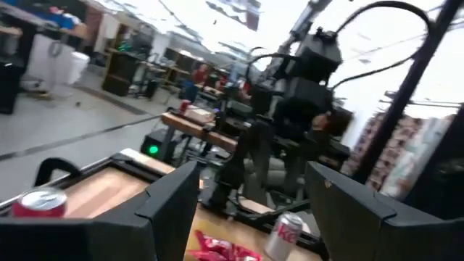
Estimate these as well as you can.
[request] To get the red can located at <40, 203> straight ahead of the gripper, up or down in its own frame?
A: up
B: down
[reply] B
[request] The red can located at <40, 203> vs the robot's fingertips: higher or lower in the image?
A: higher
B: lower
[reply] B
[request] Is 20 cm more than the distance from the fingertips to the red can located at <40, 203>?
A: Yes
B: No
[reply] B
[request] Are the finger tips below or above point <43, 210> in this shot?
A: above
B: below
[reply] A
